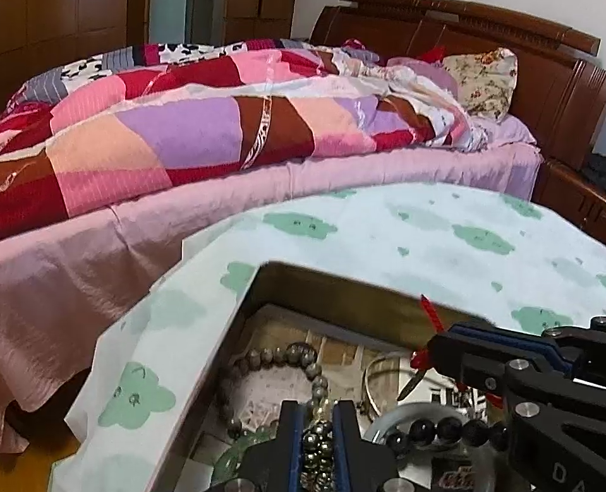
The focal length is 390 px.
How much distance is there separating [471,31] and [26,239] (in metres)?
1.99

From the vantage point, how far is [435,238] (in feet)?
1.18

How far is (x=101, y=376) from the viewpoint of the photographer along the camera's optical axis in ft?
0.80

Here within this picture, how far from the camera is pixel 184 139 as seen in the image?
722mm

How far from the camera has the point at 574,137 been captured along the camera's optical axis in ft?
4.12

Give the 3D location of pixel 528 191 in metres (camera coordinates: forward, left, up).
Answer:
(1.330, -0.869, 0.244)

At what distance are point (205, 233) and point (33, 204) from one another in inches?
17.01

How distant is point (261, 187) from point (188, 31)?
11.154 feet

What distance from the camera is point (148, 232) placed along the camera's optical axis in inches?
26.00

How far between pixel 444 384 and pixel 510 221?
27.6 cm

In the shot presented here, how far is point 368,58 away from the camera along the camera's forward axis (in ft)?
6.09

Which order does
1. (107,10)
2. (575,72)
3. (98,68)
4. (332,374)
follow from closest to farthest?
(332,374) → (575,72) → (98,68) → (107,10)

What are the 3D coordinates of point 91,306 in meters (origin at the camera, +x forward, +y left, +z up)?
(0.637, 0.392, -0.098)

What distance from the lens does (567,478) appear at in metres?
0.06

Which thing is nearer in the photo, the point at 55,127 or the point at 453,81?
the point at 55,127

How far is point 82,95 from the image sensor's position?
0.82m

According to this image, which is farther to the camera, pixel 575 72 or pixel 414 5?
pixel 414 5

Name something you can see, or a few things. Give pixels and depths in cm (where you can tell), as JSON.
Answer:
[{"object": "metal tin", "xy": [340, 296], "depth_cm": 22.8}, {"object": "cloud-print cloth", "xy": [466, 237], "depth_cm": 36.9}, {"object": "pale ring-shaped bangle", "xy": [404, 422]}, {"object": "grey-brown bead bracelet", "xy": [277, 376]}]
